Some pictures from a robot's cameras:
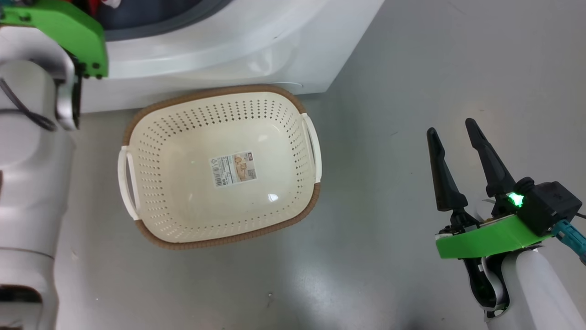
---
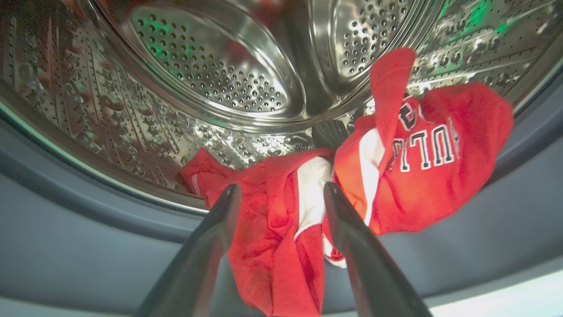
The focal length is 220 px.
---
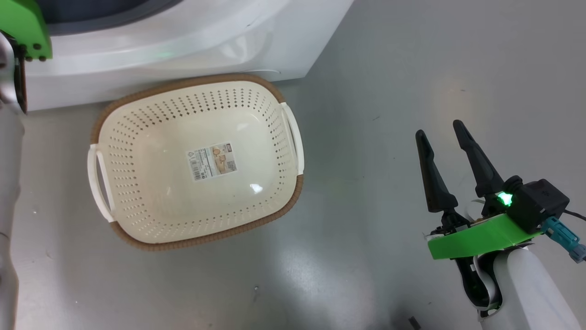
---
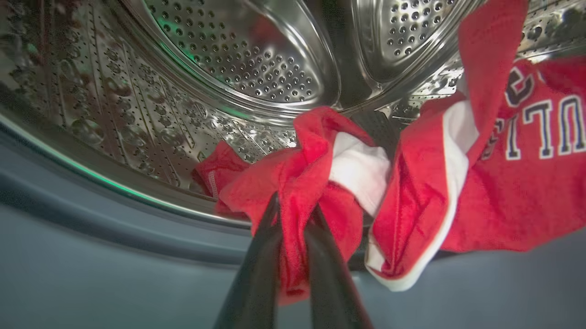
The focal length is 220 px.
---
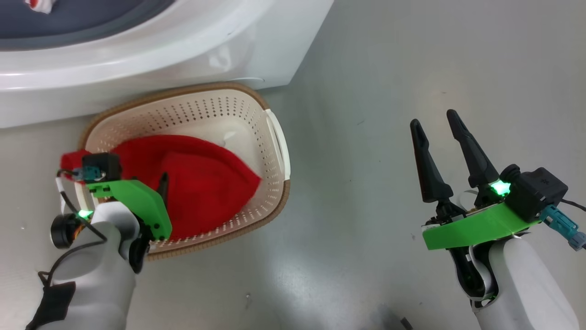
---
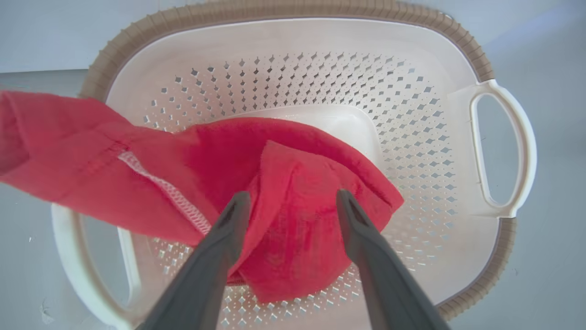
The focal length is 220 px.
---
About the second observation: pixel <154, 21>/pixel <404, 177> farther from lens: Pixel <154, 21>.
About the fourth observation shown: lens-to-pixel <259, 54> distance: 34.4 centimeters.
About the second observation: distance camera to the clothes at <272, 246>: 14.2 centimeters.
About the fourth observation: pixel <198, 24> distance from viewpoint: 31.0 centimeters.
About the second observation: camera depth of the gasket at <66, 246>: 12.5 centimeters.
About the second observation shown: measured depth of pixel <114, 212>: 16.0 centimeters.
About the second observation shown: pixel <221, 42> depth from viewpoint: 34.4 centimeters.
